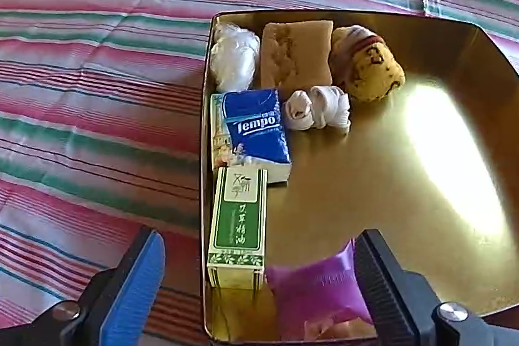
<question>Is the yellow plush seen at (365, 67) small enough across to fit a 10 cm opening? (yes/no)</question>
<answer>Yes.</answer>
<question>How far would I have to move to get from the yellow plush seen at (365, 67) to the pink sachet seen at (320, 295) in a straight line?</question>
<answer>My estimate is 18.3 cm.</answer>
<question>Quick one: depth of the yellow plush seen at (365, 67)?</question>
<answer>Its depth is about 29.5 cm.</answer>
<question>Tell me how far into the scene the pink sachet seen at (320, 295) sits, measured from the camera.</question>
<answer>Approximately 18.5 cm.</answer>
